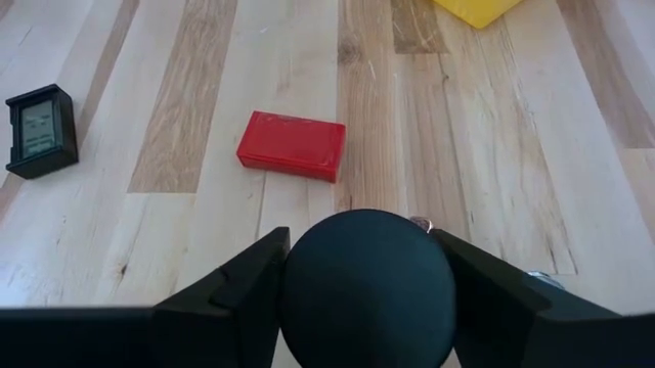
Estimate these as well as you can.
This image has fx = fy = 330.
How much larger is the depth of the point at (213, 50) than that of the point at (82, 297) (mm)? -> 79 millimetres
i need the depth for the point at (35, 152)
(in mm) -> 216 millimetres
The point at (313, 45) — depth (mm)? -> 261 millimetres
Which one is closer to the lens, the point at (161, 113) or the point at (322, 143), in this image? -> The point at (322, 143)
